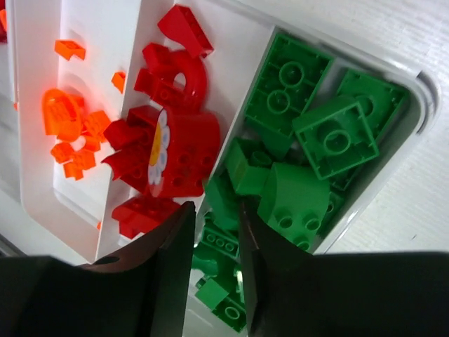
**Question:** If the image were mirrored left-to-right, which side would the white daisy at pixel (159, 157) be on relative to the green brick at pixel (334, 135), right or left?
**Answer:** right

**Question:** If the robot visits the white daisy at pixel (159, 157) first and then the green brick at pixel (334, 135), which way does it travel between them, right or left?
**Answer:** right

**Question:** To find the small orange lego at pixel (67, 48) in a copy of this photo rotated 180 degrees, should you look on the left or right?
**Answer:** right

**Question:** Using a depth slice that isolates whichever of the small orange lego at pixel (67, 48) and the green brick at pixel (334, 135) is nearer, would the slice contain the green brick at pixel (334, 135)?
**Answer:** yes

